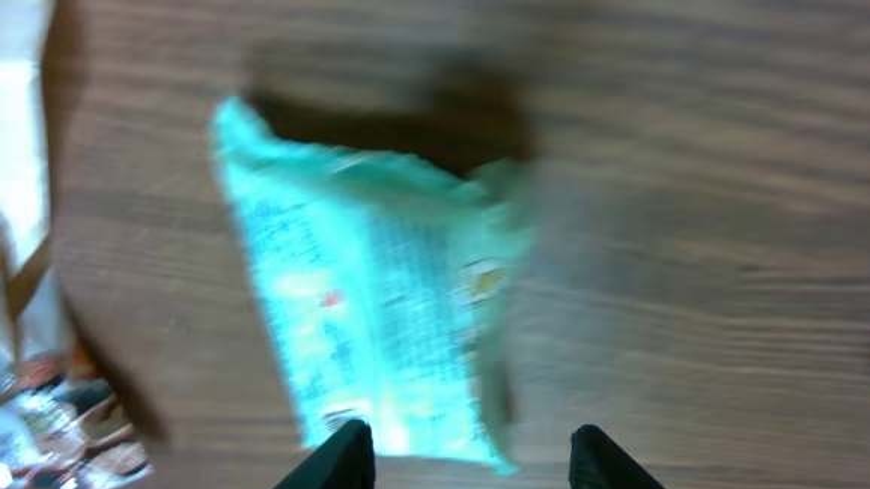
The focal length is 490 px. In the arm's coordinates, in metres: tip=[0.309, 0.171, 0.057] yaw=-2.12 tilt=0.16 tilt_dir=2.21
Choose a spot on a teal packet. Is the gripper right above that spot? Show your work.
Teal packet: pixel (386, 242)
Where the gripper would land: (486, 334)
Gap right in the image ≈ -0.023 m
Gap up in the image ≈ 0.024 m
Image right, in the arm's axes = (cos(yaw), sin(yaw)) = (cos(-2.12), sin(-2.12)) = (-0.522, -0.853)
Image up, in the arm's axes = (-sin(yaw), cos(yaw)) = (0.853, -0.522)
Move = gap right × image right + gap up × image up = -0.023 × (-0.522, -0.853) + 0.024 × (0.853, -0.522) = (0.032, 0.007) m
New position = tip + move = (0.309, 0.171) + (0.032, 0.007) = (0.341, 0.178) m
Distance to move = √(0.032² + 0.007²) = 0.033 m
Lined up (within 0.02 m)? 0.033 ≥ 0.02, so no
